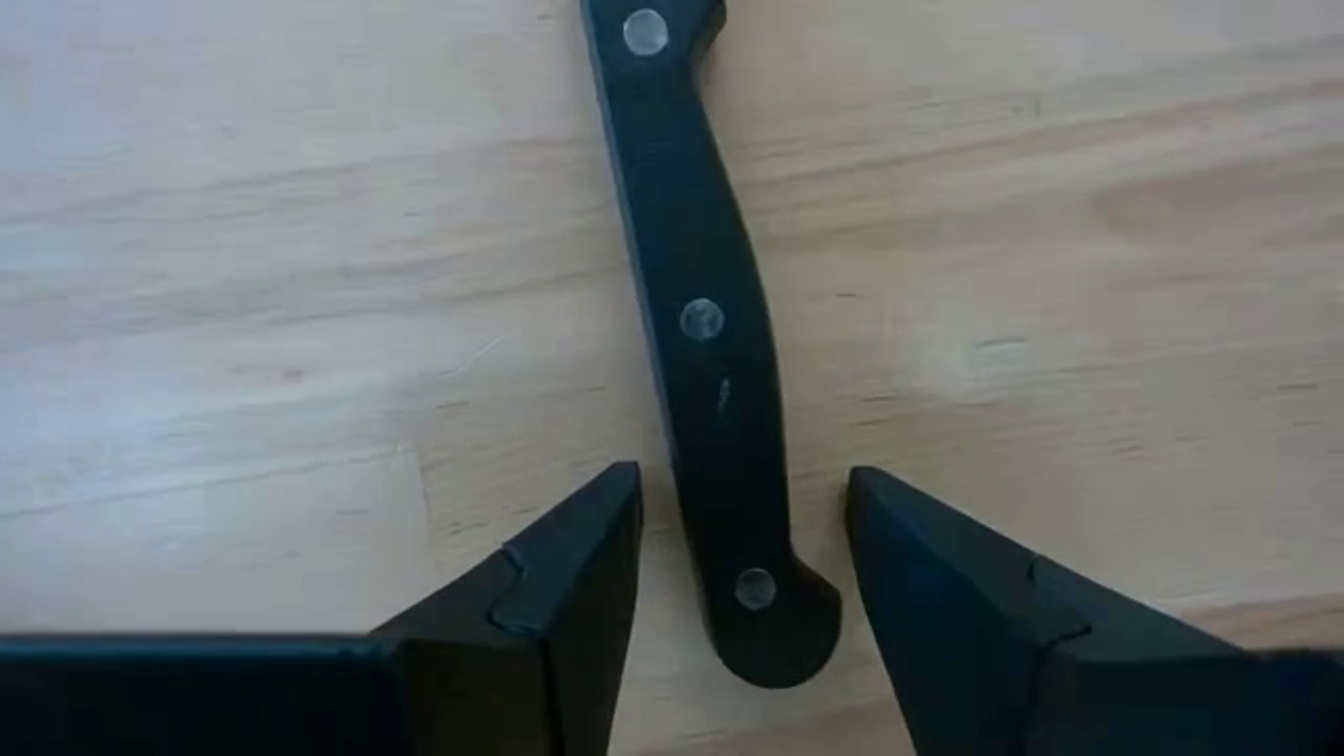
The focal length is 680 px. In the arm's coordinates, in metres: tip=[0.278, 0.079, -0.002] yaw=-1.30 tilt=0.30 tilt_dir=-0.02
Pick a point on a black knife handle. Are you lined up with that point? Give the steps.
Black knife handle: pixel (704, 360)
Going straight down, the gripper lands at: (739, 502)
Error right in the image ≈ -0.008 m
Error up in the image ≈ 0.023 m
Image right, in the arm's axes = (cos(yaw), sin(yaw)) = (cos(-1.30), sin(-1.30)) = (0.267, -0.964)
Image up, in the arm's axes = (-sin(yaw), cos(yaw)) = (0.964, 0.267)
Move = error right · image right + error up · image up = -0.008 · (0.267, -0.964) + 0.023 · (0.964, 0.267) = (0.020, 0.014) m
Goal = tip + move = (0.278, 0.079) + (0.020, 0.014) = (0.298, 0.093) m
Distance to move = √(0.020² + 0.014²) = 0.024 m
Lined up (within 0.02 m)? 0.024 ≥ 0.02, so no
